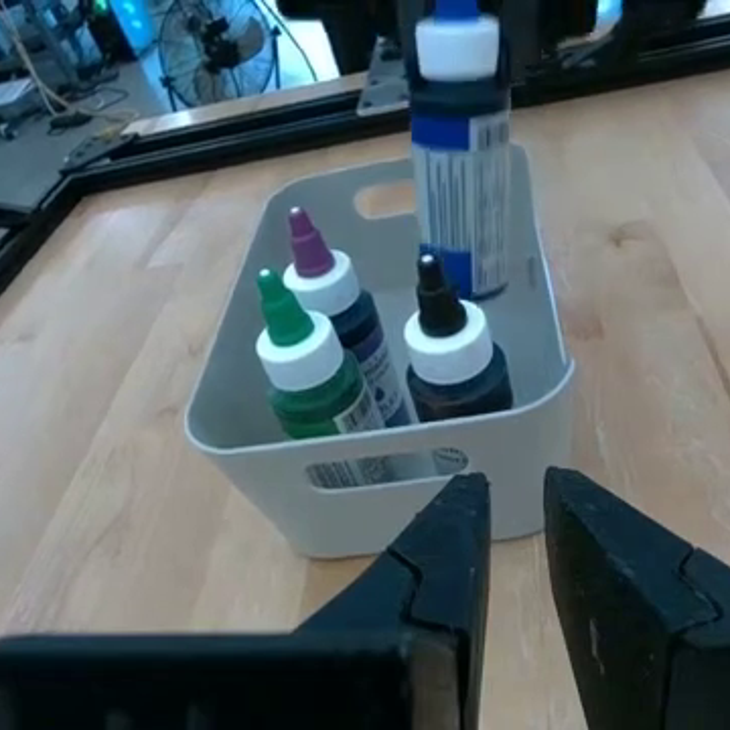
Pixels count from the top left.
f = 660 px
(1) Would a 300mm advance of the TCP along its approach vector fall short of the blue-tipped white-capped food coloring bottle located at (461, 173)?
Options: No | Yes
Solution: No
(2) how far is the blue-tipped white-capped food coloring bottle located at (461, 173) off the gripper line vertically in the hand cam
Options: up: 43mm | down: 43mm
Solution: up: 43mm
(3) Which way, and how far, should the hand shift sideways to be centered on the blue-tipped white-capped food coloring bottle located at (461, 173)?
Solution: left: 7mm
